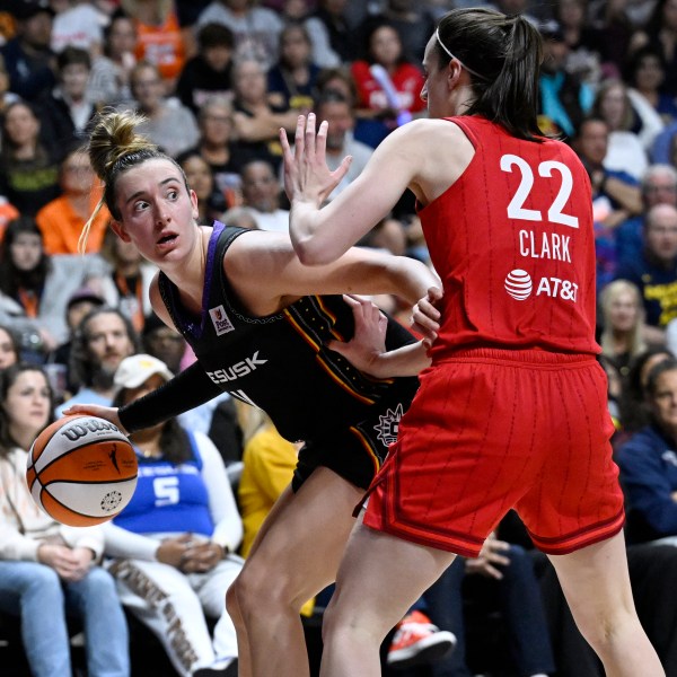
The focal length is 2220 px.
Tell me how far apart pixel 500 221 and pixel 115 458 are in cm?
238

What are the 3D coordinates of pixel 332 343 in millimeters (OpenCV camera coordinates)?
(-19, 15, 6690)

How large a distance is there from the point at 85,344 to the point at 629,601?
623 cm

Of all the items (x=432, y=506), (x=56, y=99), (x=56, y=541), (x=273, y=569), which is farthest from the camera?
(x=56, y=99)

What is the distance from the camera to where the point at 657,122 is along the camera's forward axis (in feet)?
66.5

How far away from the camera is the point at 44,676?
9322 mm

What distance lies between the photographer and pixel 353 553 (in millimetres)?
5495

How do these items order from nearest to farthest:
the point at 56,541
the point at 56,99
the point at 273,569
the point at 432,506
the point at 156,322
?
the point at 432,506 < the point at 273,569 < the point at 56,541 < the point at 156,322 < the point at 56,99

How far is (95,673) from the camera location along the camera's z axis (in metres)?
9.53

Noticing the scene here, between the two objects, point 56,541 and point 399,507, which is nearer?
point 399,507

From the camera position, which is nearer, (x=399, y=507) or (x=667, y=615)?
(x=399, y=507)

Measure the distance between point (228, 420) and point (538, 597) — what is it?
226 centimetres

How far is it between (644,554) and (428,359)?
444 centimetres

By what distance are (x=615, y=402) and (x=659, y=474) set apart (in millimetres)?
2079

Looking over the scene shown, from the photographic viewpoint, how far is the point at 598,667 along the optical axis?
10500 mm

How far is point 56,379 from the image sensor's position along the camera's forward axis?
1228 cm

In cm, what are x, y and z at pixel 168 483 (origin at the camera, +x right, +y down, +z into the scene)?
(-81, 70, 1063)

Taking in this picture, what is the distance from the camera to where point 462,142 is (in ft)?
18.0

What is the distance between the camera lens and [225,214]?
47.9ft

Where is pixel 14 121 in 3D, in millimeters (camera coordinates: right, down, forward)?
(-2169, -1452, 14818)

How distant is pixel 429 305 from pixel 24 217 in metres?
8.14

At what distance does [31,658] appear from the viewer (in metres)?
9.42
